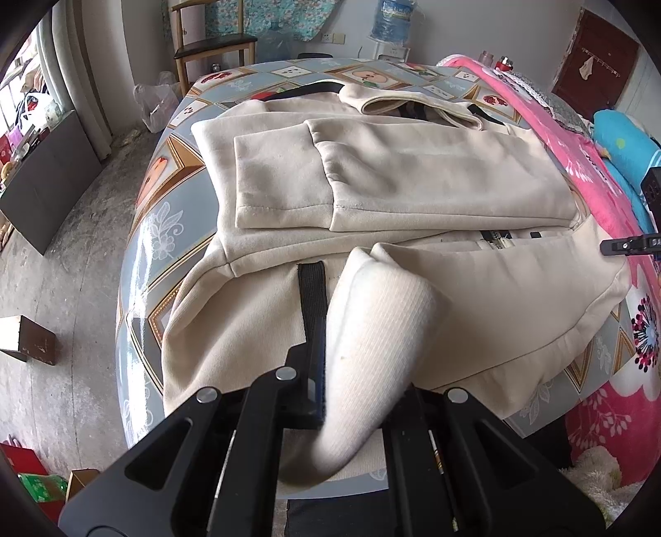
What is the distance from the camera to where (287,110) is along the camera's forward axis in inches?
9.90

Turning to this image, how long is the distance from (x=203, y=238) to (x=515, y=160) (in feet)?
1.236

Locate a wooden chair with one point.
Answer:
(215, 46)

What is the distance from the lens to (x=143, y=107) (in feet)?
2.964

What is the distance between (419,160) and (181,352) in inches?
9.85

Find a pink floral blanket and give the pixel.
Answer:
(578,165)

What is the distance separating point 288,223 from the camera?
0.528ft

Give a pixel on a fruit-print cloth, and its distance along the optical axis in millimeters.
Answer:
[165, 236], 170 millimeters

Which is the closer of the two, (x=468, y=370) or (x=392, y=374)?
(x=392, y=374)

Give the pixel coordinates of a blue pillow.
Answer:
[624,141]

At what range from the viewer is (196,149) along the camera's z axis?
22.4 cm

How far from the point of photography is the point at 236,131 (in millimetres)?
212

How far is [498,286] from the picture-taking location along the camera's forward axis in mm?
162

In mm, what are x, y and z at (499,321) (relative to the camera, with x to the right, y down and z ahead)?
(117, 41, 147)

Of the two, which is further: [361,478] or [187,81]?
[187,81]

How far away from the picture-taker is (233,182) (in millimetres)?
177

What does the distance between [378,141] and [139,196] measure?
268mm

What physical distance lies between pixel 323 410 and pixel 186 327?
99 mm

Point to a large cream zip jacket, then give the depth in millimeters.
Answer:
(393, 194), 191 millimeters

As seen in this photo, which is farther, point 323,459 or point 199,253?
point 199,253

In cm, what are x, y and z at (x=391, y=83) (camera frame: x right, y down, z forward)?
(11.1, -33.9, 38.2)

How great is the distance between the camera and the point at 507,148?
0.268 metres
